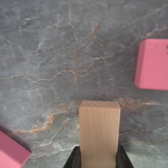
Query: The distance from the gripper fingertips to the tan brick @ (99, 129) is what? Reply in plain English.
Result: Measured at the fingertips, my distance to the tan brick @ (99, 129) is 32 mm.
